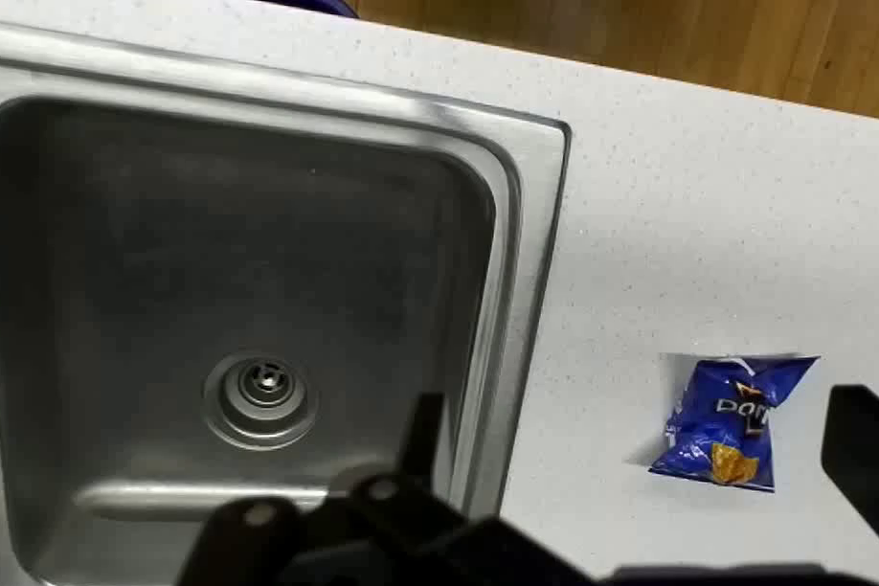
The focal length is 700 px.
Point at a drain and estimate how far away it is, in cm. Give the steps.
Position in the image: (258, 398)
Edges: (203, 401), (317, 401)
Size in the image = 317 - 203 = 114 px
Physical size ≈ 11.1 cm
Distance from the camera = focal length × physical size / size in the image = 700 × 11.1 / 114 = 68.2 cm
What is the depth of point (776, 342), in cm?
64.8
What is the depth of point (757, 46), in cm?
143.3
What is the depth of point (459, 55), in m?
0.494
